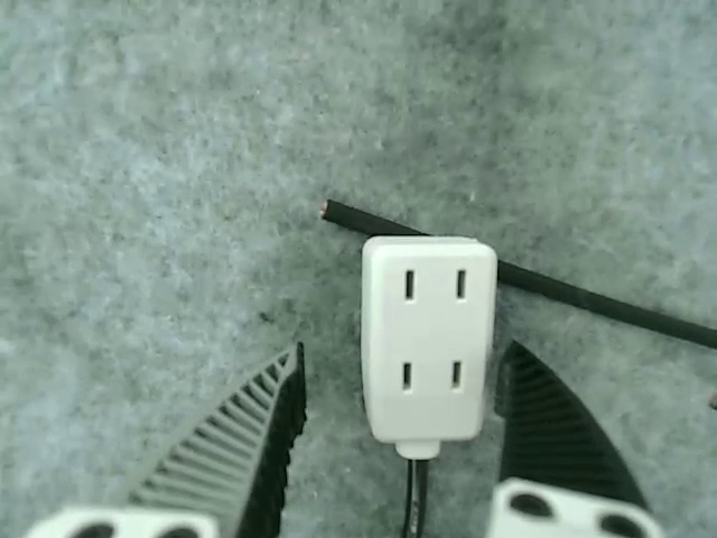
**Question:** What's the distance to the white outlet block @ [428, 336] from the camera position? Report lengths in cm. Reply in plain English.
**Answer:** The depth of the white outlet block @ [428, 336] is 11.8 centimeters.

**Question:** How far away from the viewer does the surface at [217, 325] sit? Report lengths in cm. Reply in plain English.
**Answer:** Seen from the camera, the surface at [217, 325] lies at a depth of 13.2 centimeters.

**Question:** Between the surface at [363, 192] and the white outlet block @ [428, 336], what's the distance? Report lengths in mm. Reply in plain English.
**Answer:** distance from the surface at [363, 192] to the white outlet block @ [428, 336] is roughly 42 millimeters

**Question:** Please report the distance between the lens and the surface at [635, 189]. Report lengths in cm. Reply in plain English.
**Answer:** The surface at [635, 189] appears at a camera distance of 14.4 centimeters.

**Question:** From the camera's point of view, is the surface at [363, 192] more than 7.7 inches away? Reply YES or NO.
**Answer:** NO

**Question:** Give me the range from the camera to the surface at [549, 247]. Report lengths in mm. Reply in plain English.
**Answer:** Seen from the camera, the surface at [549, 247] lies at a depth of 142 millimeters.

